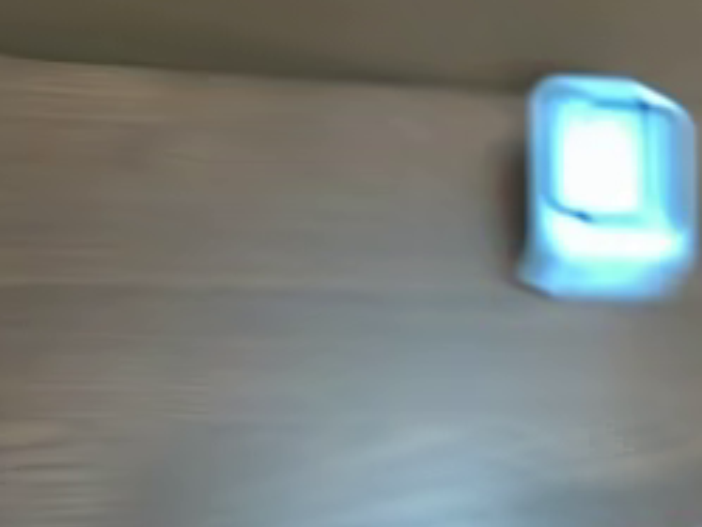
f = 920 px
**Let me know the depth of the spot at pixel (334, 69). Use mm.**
679 millimetres

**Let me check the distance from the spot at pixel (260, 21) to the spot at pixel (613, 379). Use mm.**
342 millimetres

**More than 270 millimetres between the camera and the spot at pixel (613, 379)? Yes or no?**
yes

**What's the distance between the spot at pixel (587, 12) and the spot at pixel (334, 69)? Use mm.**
189 millimetres

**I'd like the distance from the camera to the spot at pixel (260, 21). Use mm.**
630 millimetres

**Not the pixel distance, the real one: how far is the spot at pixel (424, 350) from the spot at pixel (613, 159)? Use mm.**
175 millimetres

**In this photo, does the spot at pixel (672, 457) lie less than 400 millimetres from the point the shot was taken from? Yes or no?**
no

